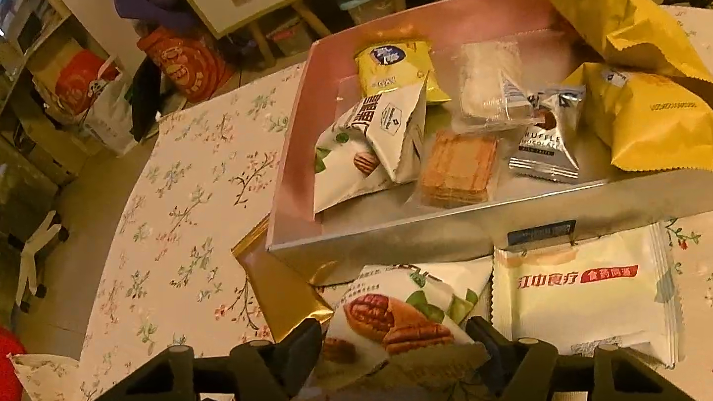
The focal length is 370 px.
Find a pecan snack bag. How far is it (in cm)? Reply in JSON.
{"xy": [394, 326], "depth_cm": 12.5}
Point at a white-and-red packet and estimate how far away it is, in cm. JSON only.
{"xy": [609, 288], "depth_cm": 13.7}
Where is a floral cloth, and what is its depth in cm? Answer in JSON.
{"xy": [174, 284], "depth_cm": 26.3}
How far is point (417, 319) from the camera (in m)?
0.125
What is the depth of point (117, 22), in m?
1.024
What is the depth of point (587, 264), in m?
0.146
